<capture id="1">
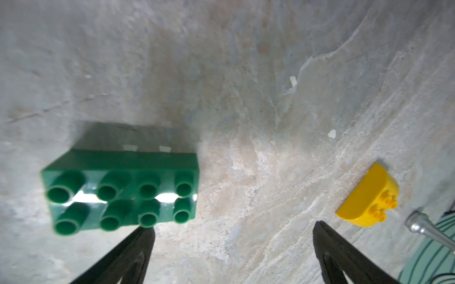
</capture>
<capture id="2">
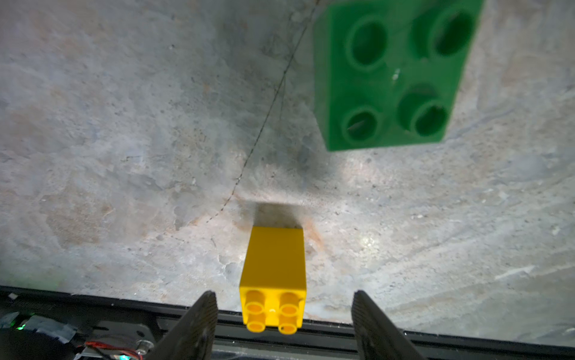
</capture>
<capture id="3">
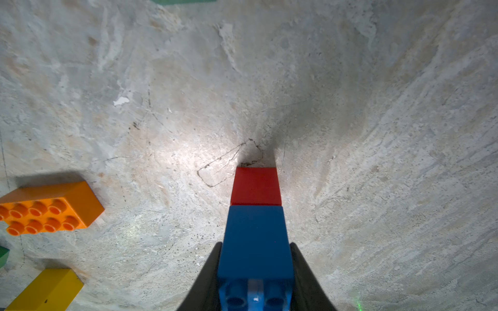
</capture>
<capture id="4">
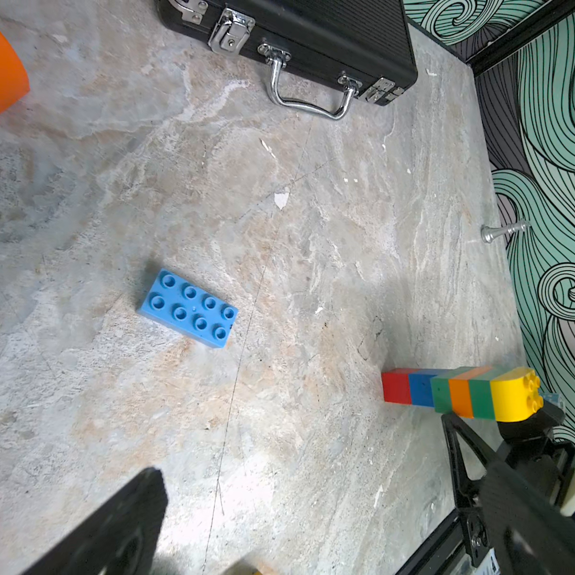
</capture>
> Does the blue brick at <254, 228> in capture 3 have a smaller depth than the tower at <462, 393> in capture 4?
yes
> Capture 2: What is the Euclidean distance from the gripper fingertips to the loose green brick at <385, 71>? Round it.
4 in
